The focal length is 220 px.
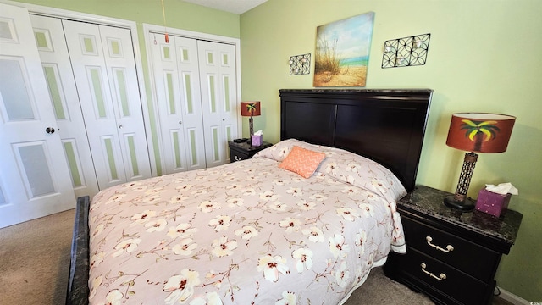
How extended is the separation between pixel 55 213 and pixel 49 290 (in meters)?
1.26

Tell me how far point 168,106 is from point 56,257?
2.00 meters

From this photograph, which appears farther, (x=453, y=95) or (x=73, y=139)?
(x=73, y=139)

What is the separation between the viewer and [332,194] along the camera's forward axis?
62.7 inches

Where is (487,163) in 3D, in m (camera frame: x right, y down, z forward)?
(1.48, 0.08, 1.51)

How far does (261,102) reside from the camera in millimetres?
3277

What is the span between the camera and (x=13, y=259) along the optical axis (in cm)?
185

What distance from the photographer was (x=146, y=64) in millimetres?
2820

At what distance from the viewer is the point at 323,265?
1103 mm

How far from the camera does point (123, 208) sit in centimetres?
139

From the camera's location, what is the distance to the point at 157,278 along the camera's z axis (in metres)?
0.88

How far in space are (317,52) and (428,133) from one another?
134 centimetres

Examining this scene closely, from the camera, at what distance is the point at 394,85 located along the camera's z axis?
188 centimetres

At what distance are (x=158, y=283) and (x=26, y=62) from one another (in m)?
2.62

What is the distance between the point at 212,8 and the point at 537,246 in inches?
158

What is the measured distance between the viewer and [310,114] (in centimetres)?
246

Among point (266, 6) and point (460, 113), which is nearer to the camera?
point (460, 113)

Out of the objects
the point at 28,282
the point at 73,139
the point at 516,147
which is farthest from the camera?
the point at 73,139

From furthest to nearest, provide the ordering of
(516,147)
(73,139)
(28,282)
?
(73,139) → (28,282) → (516,147)

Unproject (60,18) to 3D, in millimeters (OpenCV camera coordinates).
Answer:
(-2178, -1389, 2285)

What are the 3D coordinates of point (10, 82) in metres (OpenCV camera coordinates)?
(-2.45, -0.66, 2.07)

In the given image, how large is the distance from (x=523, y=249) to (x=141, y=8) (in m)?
4.15

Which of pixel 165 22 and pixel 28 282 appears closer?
pixel 28 282
